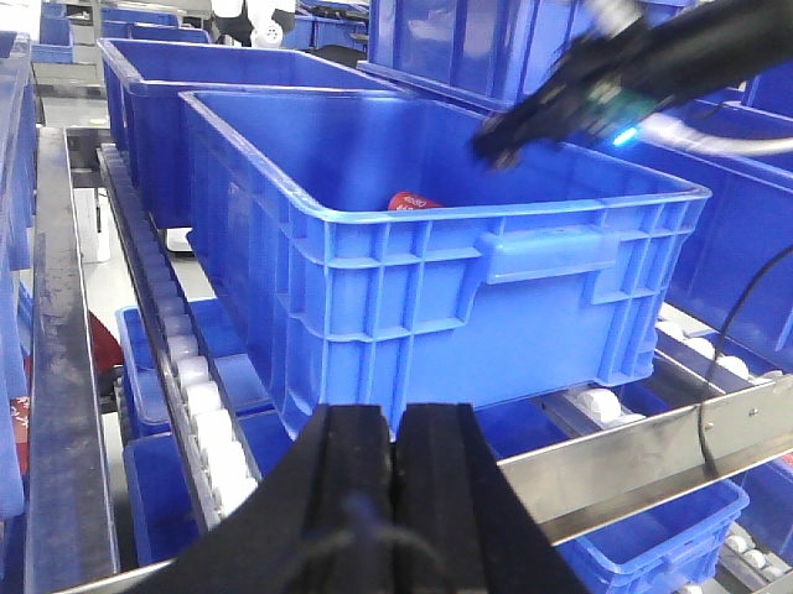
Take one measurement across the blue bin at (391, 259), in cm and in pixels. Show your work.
True size ~ 43.4 cm
Edges: (202, 262), (675, 256)
Size in the image = sqrt((675 - 202)**2 + (262 - 256)**2) = 473 px
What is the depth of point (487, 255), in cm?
37.7
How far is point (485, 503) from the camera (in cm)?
8.5
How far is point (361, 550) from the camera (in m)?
0.076
